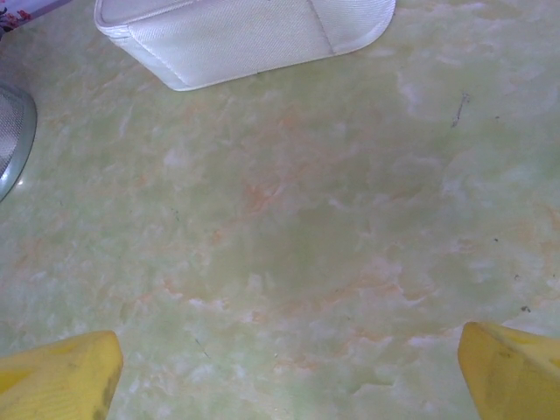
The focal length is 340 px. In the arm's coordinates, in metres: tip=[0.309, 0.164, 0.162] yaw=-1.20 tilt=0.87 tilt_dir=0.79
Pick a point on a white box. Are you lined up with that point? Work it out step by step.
White box: at (246, 30)
Where the gripper would land if lowered straight down: (389, 333)
Offset right in the picture ~ -0.070 m
Offset up in the picture ~ 0.226 m
Picture right, in the arm's axes = (cos(yaw), sin(yaw)) = (cos(-1.20), sin(-1.20)) = (0.362, -0.932)
Picture up, in the arm's axes = (-sin(yaw), cos(yaw)) = (0.932, 0.362)
Move = offset right * picture right + offset up * picture up = -0.070 * (0.362, -0.932) + 0.226 * (0.932, 0.362) = (0.185, 0.147) m
New position = tip + move = (0.309, 0.164) + (0.185, 0.147) = (0.494, 0.311) m
Length of the move = sqrt(0.185**2 + 0.147**2) = 0.236 m
Lined up (within 0.02 m)? 0.236 >= 0.02, so no
